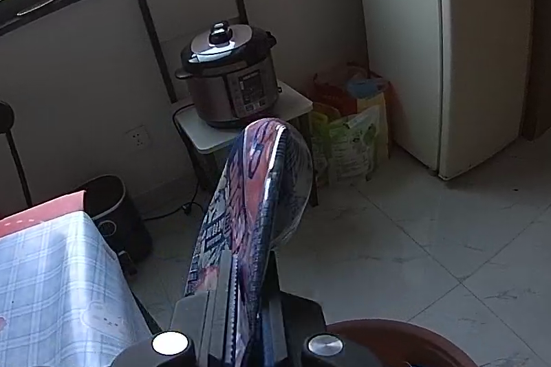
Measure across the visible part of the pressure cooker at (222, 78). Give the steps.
Physical size: about 27.5 cm
Endpoints: (189, 95), (272, 53)
Apparent size = sqrt((272 - 189)^2 + (95 - 53)^2) = 93 px
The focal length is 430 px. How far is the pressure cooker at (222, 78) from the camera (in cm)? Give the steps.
Depth = focal length * physical size / apparent size = 430 * 27.5 / 93 = 127.2 cm
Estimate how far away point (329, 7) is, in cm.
162.2
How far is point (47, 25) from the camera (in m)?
1.25
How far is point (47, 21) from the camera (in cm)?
123.9
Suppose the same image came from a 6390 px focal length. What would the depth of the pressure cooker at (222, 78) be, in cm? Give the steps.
Depth = focal length * physical size / apparent size = 6390 * 27.5 / 93 = 1889.5 cm
